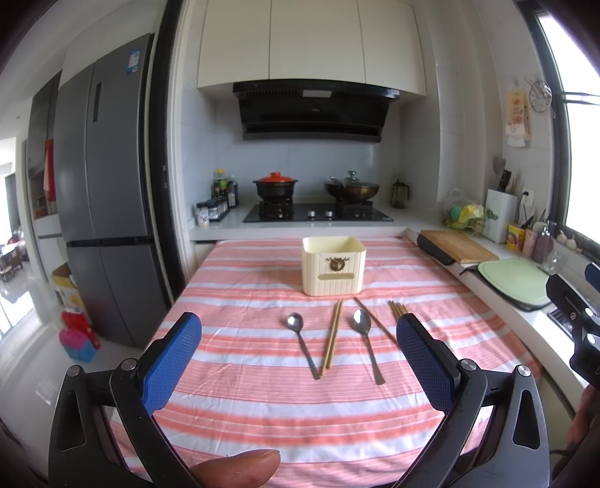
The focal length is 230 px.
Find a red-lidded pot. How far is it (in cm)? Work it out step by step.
Location: (273, 187)
Edge pixels: (256, 186), (294, 185)
Apparent size = √((294 − 256)² + (186 − 185)²) = 38 px
Real size ≈ 20.1 cm
Depth = focal length × real size ÷ apparent size = 230 × 20.1 ÷ 38 = 121.7 cm
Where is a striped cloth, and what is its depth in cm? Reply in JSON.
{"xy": [246, 392], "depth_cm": 32.6}
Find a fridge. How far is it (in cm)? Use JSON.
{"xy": [103, 200], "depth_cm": 84.9}
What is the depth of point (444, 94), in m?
0.850
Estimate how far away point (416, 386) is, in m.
0.315
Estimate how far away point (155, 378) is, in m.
0.064
